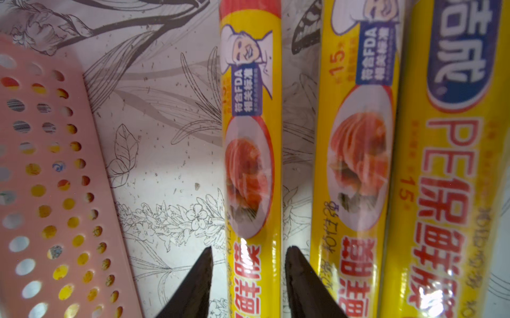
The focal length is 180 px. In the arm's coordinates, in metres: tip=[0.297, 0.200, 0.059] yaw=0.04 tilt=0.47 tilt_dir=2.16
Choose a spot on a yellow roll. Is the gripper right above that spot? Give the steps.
Yellow roll: pixel (251, 138)
Going straight down, the gripper lands at: (257, 244)
Offset right in the image ≈ -0.004 m
Offset up in the image ≈ 0.059 m
Image right, in the arm's axes = (cos(yaw), sin(yaw)) = (cos(0.04), sin(0.04)) = (0.999, 0.040)
Image up, in the arm's axes = (-sin(yaw), cos(yaw)) = (-0.040, 0.999)
Move = offset right × image right + offset up × image up = -0.004 × (0.999, 0.040) + 0.059 × (-0.040, 0.999) = (-0.006, 0.059) m
Goal = tip + move = (0.297, 0.200) + (-0.006, 0.059) = (0.291, 0.259) m
Distance to move = √((-0.006)² + 0.059²) = 0.059 m
Lined up (within 0.02 m)? 0.059 ≥ 0.02, so no
